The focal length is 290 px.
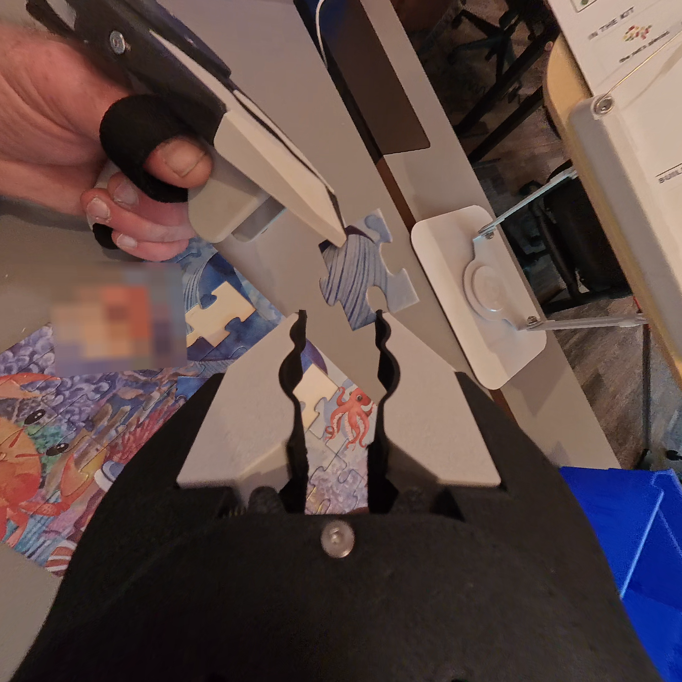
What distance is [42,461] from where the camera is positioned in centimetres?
17.5

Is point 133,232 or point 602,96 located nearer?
point 133,232

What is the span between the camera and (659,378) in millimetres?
2187

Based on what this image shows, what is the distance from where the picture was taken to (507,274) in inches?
15.80

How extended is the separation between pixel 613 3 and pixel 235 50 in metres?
0.32

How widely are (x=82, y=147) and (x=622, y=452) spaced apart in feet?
8.51

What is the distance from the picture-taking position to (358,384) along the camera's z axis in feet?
0.91

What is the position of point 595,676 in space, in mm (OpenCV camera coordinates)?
(33, 43, 37)

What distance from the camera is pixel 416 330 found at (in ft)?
1.05

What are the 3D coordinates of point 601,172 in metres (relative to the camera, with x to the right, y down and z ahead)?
(0.195, -0.127, 0.215)

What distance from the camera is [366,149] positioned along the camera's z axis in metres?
0.34

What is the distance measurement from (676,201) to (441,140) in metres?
0.29

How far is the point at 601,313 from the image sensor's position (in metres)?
2.05

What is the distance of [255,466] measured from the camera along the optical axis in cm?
6.5

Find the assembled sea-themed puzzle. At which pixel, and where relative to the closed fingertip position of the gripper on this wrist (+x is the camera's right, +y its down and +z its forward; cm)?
[111, 423], offset (-15.5, 7.1, 4.0)

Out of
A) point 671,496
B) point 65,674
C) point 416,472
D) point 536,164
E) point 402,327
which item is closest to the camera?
point 65,674

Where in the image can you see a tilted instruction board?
(627,129)

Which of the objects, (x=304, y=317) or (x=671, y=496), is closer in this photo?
(x=304, y=317)

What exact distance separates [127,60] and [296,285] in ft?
0.58
